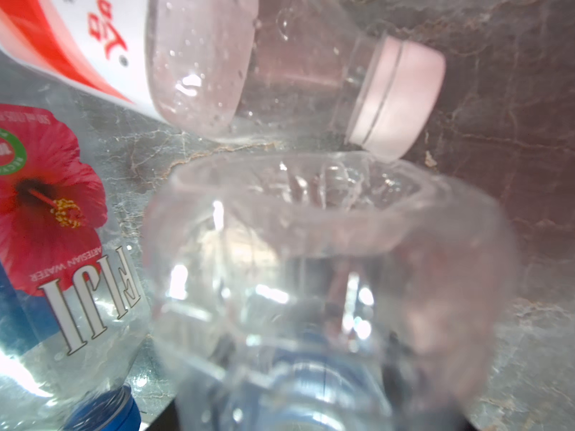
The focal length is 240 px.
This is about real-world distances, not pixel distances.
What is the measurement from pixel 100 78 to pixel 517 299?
18.7 cm

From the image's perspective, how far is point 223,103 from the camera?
0.215 feet

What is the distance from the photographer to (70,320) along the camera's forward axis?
0.354ft

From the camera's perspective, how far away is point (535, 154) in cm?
9.8

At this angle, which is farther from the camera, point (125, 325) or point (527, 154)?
point (125, 325)

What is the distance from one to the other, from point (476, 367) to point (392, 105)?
0.143m

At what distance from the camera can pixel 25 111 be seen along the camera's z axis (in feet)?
0.339

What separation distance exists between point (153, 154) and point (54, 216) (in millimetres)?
48

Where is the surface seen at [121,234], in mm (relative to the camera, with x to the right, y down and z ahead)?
(-90, 10, 140)

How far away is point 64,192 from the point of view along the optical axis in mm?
112

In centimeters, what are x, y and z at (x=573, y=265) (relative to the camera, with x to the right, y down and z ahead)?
(13.6, 2.3, 10.5)

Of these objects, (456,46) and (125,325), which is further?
(125,325)

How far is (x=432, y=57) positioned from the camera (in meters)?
0.065

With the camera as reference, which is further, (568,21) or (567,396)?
(567,396)

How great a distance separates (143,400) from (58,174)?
0.505 feet

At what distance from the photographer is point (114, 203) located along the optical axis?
147mm

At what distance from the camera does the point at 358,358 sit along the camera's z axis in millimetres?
134

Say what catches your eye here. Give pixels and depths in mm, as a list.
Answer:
- Fuji bottle [39,261]: 100 mm
- red-and-white-labelled bottle [95,49]: 63 mm
